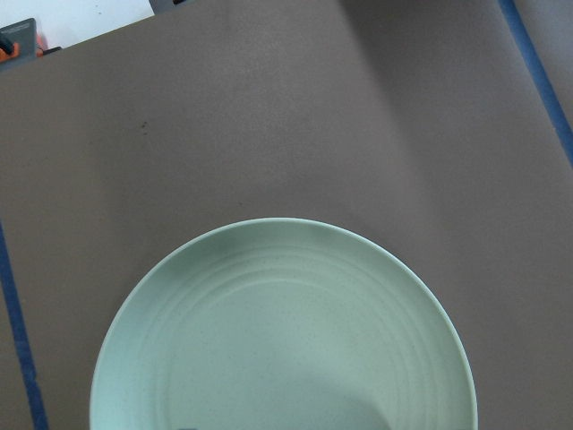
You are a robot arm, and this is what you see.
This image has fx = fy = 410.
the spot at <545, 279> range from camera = 10.8 in.
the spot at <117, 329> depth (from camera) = 10.1 in.
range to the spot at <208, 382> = 10.7 in.
